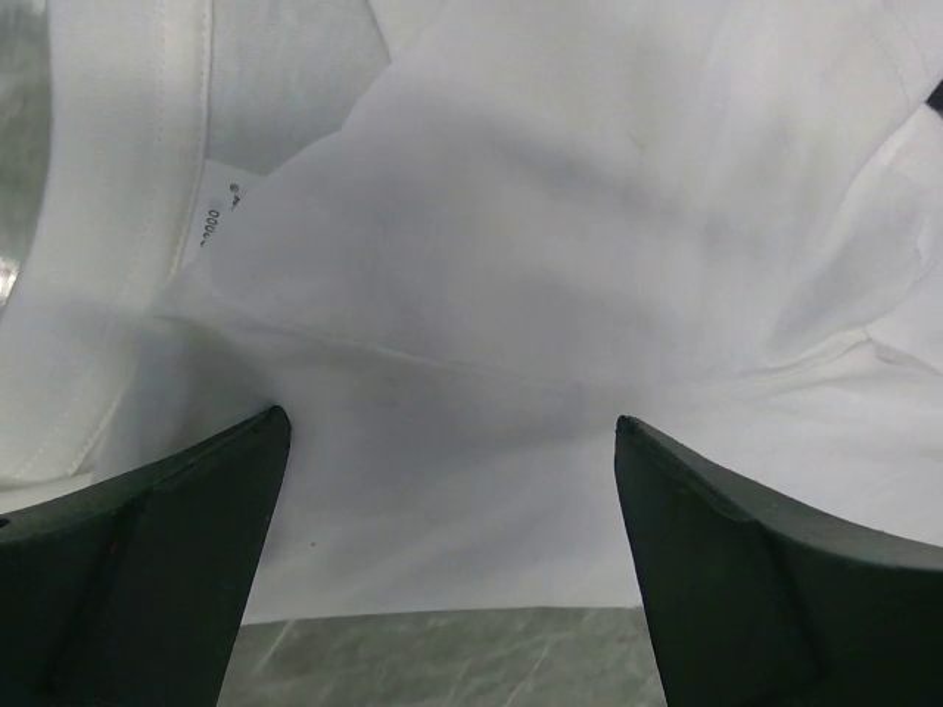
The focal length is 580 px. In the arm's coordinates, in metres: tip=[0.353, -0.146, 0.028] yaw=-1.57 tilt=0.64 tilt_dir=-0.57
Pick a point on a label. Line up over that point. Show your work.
Label: at (224, 184)
Spot straight below the gripper: (427, 401)
Error right in the picture ≈ -0.046 m
Error up in the picture ≈ 0.060 m
Picture right, in the arm's axes = (cos(yaw), sin(yaw)) = (cos(-1.57), sin(-1.57)) = (0.001, -1.000)
Picture up, in the arm's axes = (-sin(yaw), cos(yaw)) = (1.000, 0.001)
Move = error right * picture right + error up * picture up = -0.046 * (0.001, -1.000) + 0.060 * (1.000, 0.001) = (0.060, 0.046) m
New position = tip + move = (0.353, -0.146) + (0.060, 0.046) = (0.413, -0.100) m
Length of the move = sqrt(0.060^2 + 0.046^2) = 0.076 m
Lined up before moving (within 0.02 m)? 0.076 >= 0.02, so no
